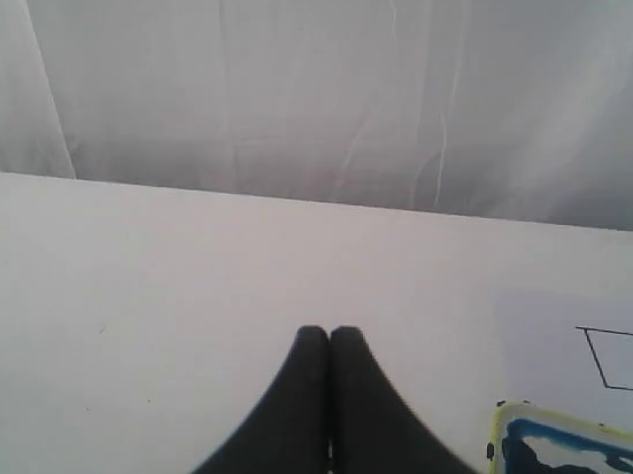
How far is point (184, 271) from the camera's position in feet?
2.221

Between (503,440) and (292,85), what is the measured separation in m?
0.526

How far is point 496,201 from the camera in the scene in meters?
0.865

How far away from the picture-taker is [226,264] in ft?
2.265

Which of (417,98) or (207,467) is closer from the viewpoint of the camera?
(207,467)

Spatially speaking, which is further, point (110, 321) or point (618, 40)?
point (618, 40)

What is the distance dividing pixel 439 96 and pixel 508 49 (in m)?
0.105

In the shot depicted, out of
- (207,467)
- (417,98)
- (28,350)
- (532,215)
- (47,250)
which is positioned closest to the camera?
(207,467)

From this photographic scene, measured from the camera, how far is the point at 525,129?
79.0 centimetres

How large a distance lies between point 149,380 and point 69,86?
504 millimetres

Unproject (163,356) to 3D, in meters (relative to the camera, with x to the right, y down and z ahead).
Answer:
(-0.150, 0.117, 0.565)

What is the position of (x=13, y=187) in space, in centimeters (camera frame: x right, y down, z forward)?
(-43.8, -7.2, 82.7)

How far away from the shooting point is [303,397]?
0.088 metres

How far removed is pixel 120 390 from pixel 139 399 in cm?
2.3

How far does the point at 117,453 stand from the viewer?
47.9 cm

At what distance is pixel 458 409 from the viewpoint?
524 millimetres

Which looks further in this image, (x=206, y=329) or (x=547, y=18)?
(x=547, y=18)

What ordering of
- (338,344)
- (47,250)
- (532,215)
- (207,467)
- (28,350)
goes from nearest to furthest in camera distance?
(207,467)
(338,344)
(28,350)
(47,250)
(532,215)

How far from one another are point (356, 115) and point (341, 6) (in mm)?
152

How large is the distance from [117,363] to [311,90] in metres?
0.447

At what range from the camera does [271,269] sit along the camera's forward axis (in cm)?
68.7

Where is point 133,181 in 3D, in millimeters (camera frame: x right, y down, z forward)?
(-294, -89, 914)

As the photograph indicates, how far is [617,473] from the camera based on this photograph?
476mm
